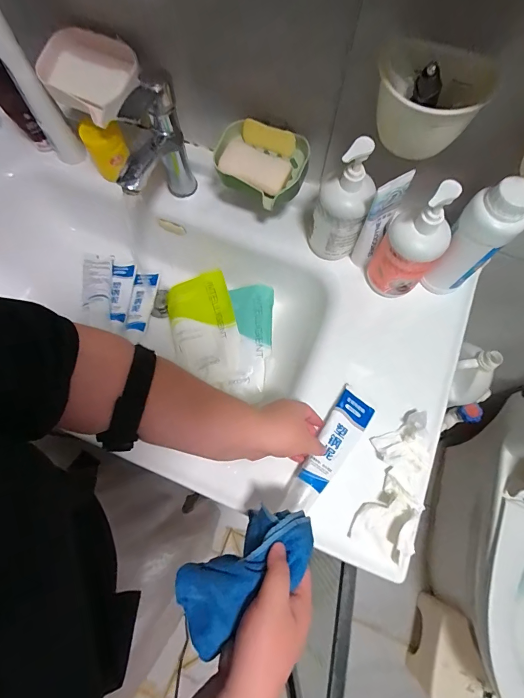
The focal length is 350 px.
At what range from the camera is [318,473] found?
1.406 feet

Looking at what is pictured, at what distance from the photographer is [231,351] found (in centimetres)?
60.7

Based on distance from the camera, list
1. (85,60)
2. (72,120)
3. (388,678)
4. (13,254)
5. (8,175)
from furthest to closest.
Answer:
1. (388,678)
2. (13,254)
3. (8,175)
4. (72,120)
5. (85,60)

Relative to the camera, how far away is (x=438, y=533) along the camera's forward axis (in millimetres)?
1040

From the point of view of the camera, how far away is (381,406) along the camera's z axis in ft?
1.863

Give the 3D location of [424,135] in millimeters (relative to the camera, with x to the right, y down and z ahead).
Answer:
(175, -230, 374)

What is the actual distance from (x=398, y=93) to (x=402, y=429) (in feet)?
1.262

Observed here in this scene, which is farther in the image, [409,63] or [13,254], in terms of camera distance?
[13,254]

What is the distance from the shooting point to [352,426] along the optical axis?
1.508ft

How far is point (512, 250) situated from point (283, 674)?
62.8 centimetres

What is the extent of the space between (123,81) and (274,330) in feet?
1.415

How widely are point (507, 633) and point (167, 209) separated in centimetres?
112.7

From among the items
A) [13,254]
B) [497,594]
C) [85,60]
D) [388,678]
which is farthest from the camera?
[388,678]

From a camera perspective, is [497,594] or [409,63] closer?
[409,63]

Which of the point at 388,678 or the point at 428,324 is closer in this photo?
the point at 428,324

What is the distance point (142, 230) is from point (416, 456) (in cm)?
58.9

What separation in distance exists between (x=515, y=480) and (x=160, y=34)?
105.8cm

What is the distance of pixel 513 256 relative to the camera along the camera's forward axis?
1.832 feet

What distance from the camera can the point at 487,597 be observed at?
2.418 ft

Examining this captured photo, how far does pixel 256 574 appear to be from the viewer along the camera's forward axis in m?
0.310

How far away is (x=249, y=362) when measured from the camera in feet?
1.939

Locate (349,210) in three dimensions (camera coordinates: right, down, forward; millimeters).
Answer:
(116, -183, 456)

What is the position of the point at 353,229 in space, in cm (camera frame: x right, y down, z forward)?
(12.7, -16.6, 48.1)
